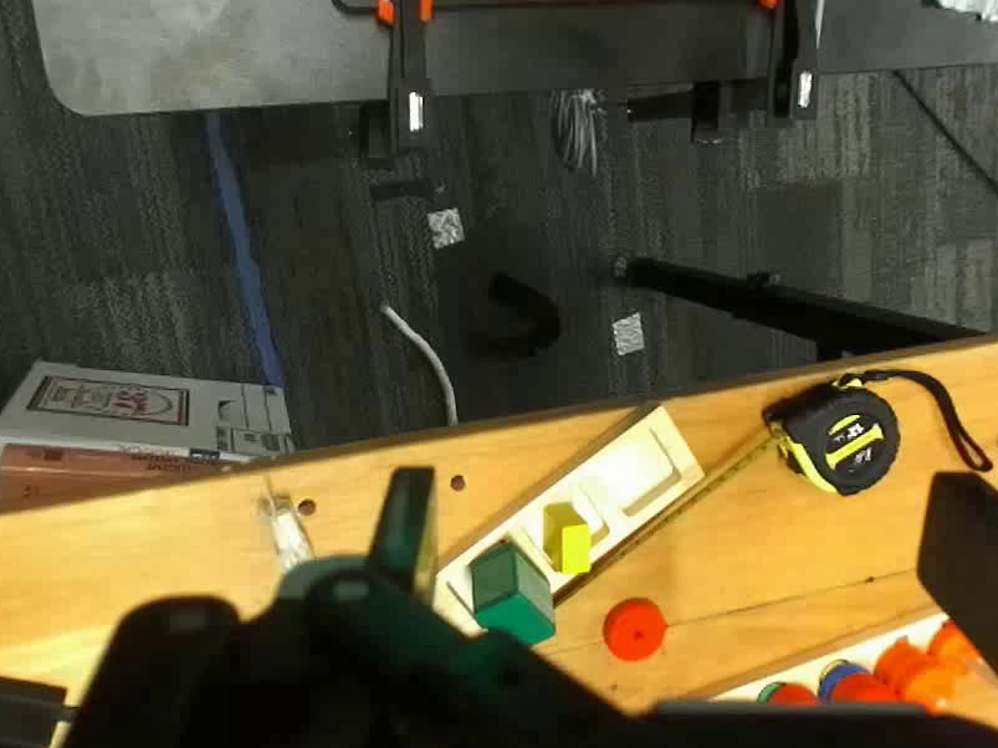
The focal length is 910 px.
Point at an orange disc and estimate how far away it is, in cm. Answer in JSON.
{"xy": [633, 626], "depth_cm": 53.6}
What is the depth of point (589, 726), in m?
0.084
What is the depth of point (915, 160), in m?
1.596
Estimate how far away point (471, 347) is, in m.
1.428
